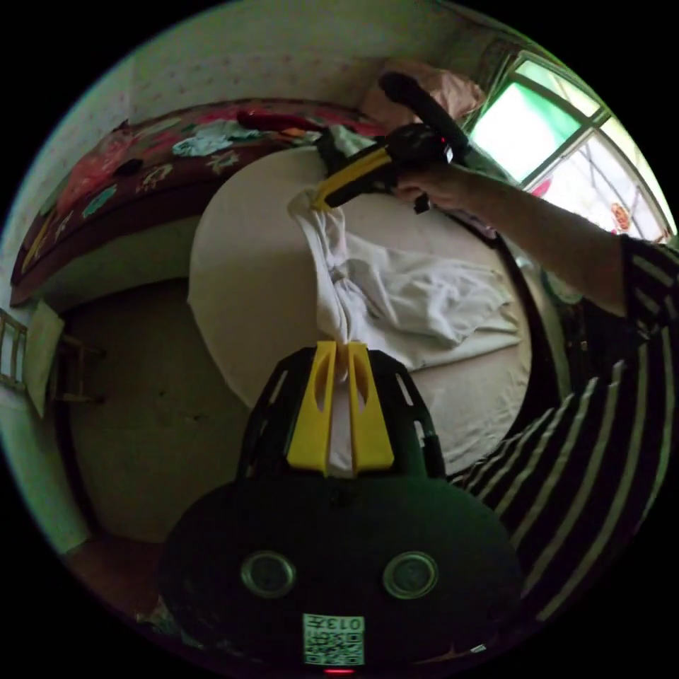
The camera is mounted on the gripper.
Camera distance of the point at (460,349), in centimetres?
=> 19.3 centimetres.
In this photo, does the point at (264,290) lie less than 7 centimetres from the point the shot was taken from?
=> Nope.
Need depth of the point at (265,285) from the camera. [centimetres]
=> 15.0 centimetres.
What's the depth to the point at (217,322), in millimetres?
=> 131 millimetres.
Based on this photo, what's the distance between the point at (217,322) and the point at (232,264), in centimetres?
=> 5.4 centimetres.
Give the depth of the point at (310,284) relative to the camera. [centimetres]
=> 16.2 centimetres.
